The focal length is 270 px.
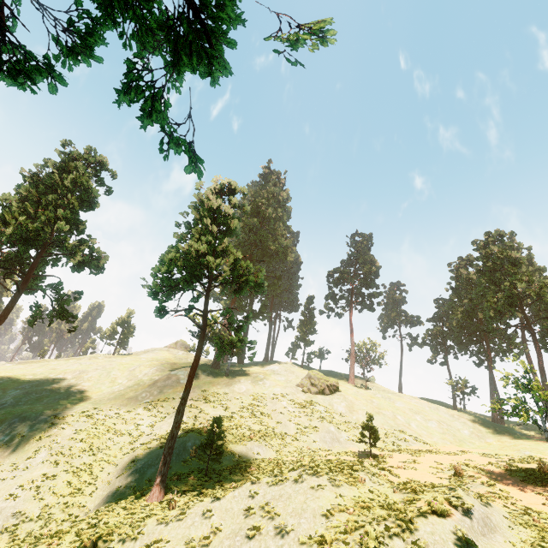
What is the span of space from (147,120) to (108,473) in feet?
92.9

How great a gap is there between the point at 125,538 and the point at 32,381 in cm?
3880

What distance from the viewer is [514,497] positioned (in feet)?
48.1

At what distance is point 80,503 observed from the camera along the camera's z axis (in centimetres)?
1911

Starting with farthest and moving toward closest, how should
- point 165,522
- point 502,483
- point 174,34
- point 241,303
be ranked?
point 241,303 > point 502,483 > point 165,522 > point 174,34

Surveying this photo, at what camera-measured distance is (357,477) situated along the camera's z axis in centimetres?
1410

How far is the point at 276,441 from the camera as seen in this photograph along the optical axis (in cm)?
2606

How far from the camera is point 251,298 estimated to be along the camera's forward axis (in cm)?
6291

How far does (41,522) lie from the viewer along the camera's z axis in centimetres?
1786

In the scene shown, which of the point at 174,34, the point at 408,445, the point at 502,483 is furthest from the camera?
the point at 408,445

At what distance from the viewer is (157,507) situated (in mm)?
15086

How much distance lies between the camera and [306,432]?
2880 cm

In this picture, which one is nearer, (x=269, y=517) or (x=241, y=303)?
(x=269, y=517)

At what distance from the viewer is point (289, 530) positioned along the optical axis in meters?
10.7

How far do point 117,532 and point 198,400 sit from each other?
20.3 meters

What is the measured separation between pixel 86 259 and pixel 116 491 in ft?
86.4

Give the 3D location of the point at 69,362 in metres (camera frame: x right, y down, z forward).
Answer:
(-39.64, 17.20, 53.19)

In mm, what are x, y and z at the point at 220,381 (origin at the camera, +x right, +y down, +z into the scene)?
(-7849, 15761, 40188)

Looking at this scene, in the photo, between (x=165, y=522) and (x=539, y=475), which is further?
(x=539, y=475)

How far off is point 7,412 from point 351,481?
122 ft

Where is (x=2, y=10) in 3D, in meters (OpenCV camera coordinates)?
(-4.40, -4.28, 4.45)

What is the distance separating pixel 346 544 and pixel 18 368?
6524 centimetres

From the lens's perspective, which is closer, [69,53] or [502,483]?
[69,53]
